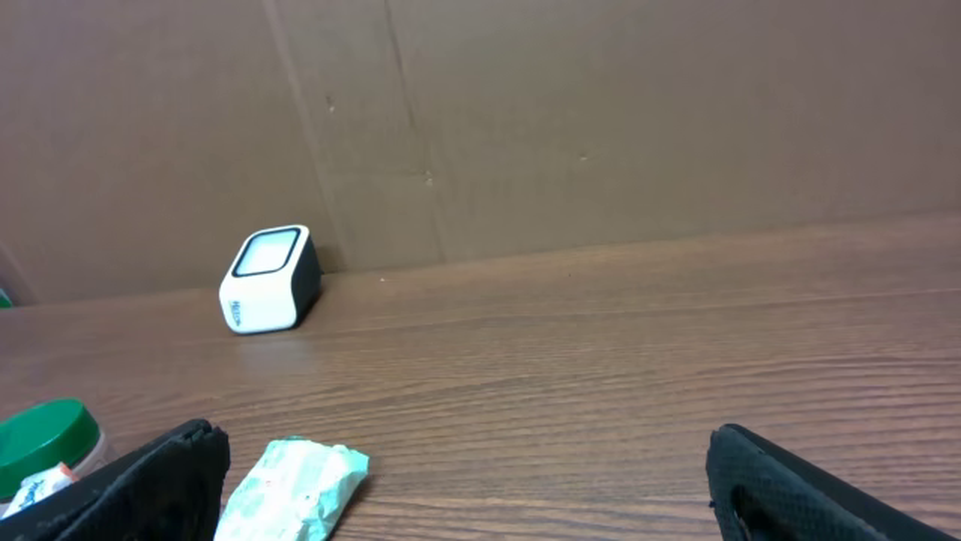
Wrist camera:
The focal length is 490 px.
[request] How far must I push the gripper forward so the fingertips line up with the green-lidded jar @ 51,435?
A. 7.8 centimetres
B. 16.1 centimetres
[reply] B
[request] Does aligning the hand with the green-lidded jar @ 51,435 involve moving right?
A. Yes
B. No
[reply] B
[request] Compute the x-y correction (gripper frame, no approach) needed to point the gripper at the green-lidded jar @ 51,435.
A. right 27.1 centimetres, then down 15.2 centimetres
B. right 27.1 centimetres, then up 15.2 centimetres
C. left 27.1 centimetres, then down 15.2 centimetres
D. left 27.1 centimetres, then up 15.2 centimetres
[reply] C
